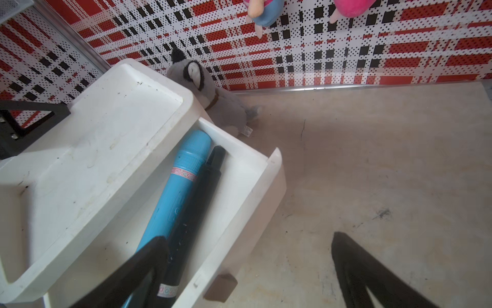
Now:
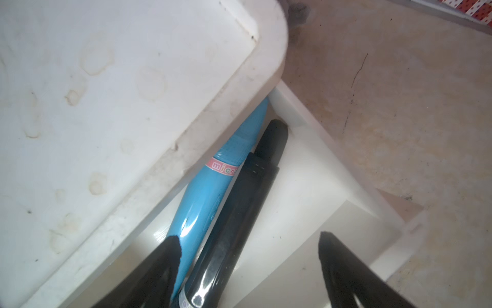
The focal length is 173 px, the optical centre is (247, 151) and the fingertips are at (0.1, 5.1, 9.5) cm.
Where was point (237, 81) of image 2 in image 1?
[174, 115]
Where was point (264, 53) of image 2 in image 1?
[184, 104]
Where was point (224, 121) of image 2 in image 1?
[168, 129]
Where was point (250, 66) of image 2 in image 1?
[179, 109]
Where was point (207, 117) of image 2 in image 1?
[161, 130]
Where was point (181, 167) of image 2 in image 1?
[148, 151]
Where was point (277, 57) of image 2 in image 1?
[189, 104]
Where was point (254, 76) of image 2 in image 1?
[181, 112]
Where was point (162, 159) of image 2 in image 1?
[140, 151]
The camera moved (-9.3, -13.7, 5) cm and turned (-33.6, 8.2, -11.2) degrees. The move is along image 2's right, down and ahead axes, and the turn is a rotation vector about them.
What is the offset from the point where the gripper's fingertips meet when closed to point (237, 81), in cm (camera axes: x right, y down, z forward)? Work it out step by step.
Match in image 1: (174, 115)
Lens distortion: small
Corrected for the turn = (174, 115) rotated by (33.6, -8.2, 11.2) degrees = (126, -65)
Parallax in y = -65 - 81 = -146 px
Pixels from centre = -65 - 151 = -216 px
Depth = (focal length * move down - pixels from centre * move ahead) / parallax = (173 * (-13.7) - (-216) * 5) / (-146) = (-2370.1 - (-1080)) / (-146) = -1290.1 / (-146) = 8.8 cm
Right of the camera ~ -0.5 cm
Down from the camera ~ -3.3 cm
Offset = (right, down, depth) - fingertips = (-0.5, -3.3, 8.8) - (0.1, 5.1, 9.5) = (-0.6, -8.4, -0.7) cm
If I closed now, would that point be between the fingertips? no
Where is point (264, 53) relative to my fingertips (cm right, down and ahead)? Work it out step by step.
Match in image 1: (184, 104)
Lens distortion: small
Corrected for the turn = (184, 104) rotated by (33.6, -8.2, 11.2) degrees = (142, -86)
Parallax in y = -86 - 53 = -139 px
Pixels from centre = -86 - 151 = -237 px
Depth = (focal length * move down - pixels from centre * move ahead) / parallax = (173 * (-13.7) - (-237) * 5) / (-139) = (-2370.1 - (-1185)) / (-139) = -1185.1 / (-139) = 8.5 cm
Right of the camera ~ 0.8 cm
Down from the camera ~ -4.5 cm
Offset = (right, down, depth) - fingertips = (0.8, -4.5, 8.5) - (0.1, 5.1, 9.5) = (0.7, -9.6, -1.0) cm
If I closed now, would that point be between the fingertips? no
